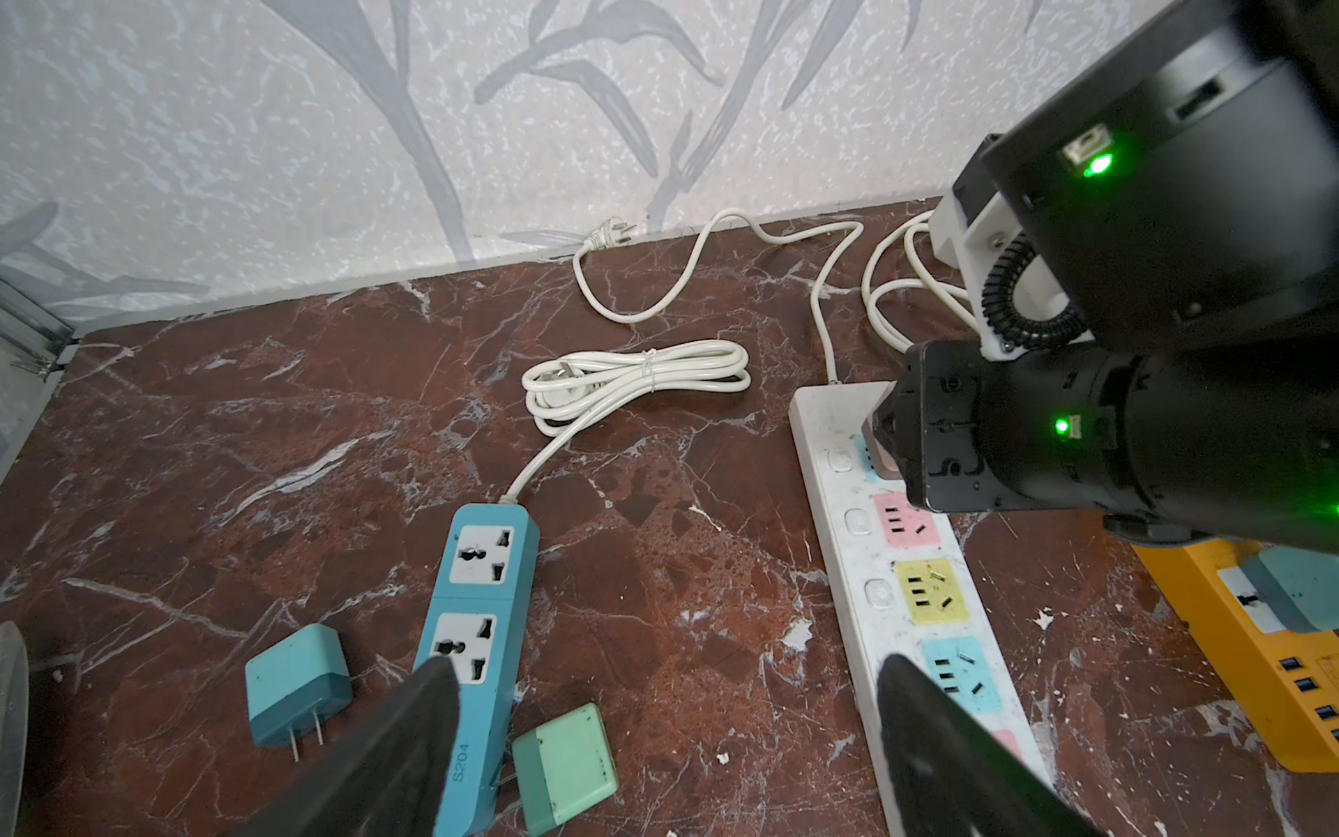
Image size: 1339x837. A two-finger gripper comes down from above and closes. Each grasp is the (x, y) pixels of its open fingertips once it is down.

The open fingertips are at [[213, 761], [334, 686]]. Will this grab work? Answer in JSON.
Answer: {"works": false, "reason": "finger_hits_object"}

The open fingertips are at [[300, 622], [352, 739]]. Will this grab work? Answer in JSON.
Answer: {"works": true}

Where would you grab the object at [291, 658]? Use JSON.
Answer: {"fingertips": [[292, 622], [340, 755]]}

